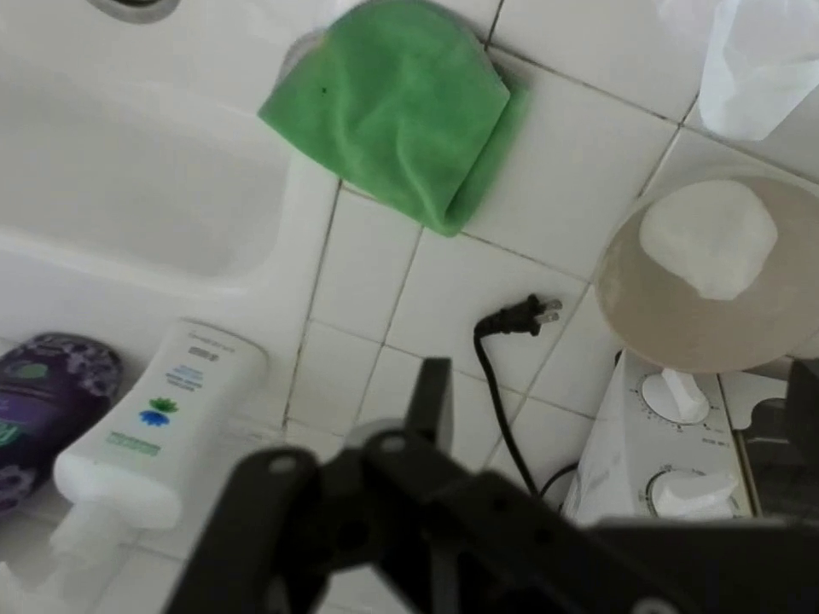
Tell me if the white knob seen at (673, 395) would slide into a 0.04m opening without touching the sides. -> yes
distance from camera to the white knob seen at (673, 395)? A rough figure will do. Tell me briefly. -> The camera is separated from the white knob seen at (673, 395) by 0.36m.
